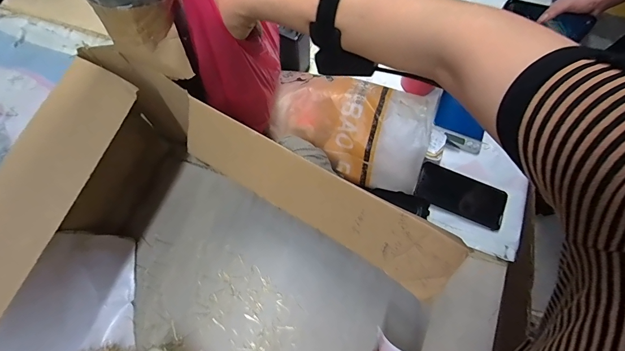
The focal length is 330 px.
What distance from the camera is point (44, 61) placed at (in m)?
0.734

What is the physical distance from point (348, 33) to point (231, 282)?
458mm

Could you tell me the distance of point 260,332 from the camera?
555mm

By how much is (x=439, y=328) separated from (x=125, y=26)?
630 millimetres

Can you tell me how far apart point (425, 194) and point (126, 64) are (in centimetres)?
52.9

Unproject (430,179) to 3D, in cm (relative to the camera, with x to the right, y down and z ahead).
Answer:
(22.6, 0.8, 62.4)

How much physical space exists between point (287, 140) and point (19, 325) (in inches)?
19.06

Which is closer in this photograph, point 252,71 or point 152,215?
point 252,71

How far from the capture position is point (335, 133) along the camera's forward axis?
1.851 ft

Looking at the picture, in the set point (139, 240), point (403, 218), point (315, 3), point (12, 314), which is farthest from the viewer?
point (139, 240)

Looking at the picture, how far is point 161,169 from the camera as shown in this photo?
636 mm

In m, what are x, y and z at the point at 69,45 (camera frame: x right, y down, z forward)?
(-0.553, -0.295, 0.743)

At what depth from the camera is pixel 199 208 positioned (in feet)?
2.017

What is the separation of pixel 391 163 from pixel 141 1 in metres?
0.413

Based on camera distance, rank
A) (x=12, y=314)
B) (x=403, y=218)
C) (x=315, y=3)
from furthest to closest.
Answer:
(x=12, y=314) > (x=403, y=218) > (x=315, y=3)

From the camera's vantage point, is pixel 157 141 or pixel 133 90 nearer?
pixel 133 90

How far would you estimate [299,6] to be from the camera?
309mm

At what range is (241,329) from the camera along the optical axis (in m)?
0.556

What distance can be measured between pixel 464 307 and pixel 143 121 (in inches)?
26.02

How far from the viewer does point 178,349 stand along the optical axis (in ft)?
1.800

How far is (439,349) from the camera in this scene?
55.0 centimetres

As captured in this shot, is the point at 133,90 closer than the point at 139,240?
Yes

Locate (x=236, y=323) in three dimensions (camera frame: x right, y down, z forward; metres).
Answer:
(-0.130, 0.254, 0.559)
